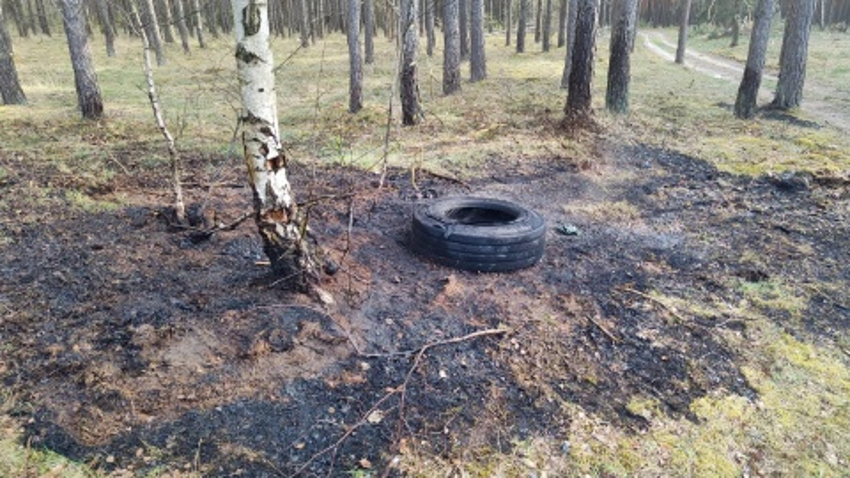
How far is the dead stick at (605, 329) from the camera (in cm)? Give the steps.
Endpoints: (588, 317), (619, 343)
Physical size ≈ 31.4 cm
Size in pixels = √((619 − 588)² + (343 − 317)²) = 40 px
Focal length ≈ 550 px
Depth = focal length × physical size / size in pixels = 550 × 31.4 / 40 = 431.8 cm
